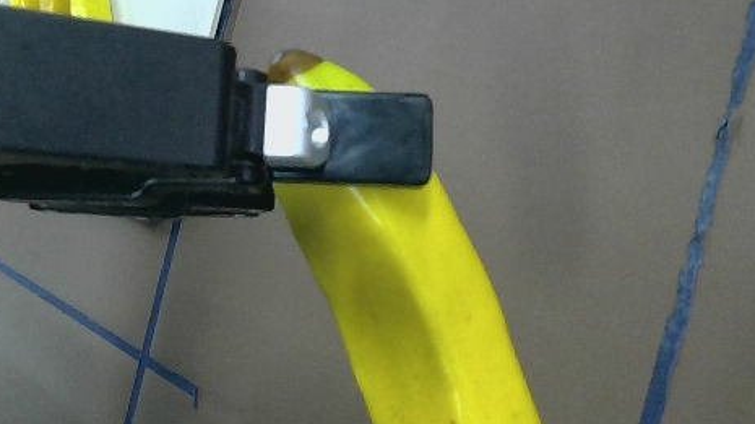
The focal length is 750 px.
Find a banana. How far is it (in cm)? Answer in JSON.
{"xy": [388, 250], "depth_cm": 16.3}
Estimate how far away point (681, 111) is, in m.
0.403
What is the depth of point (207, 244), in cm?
62.5
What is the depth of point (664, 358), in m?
0.391
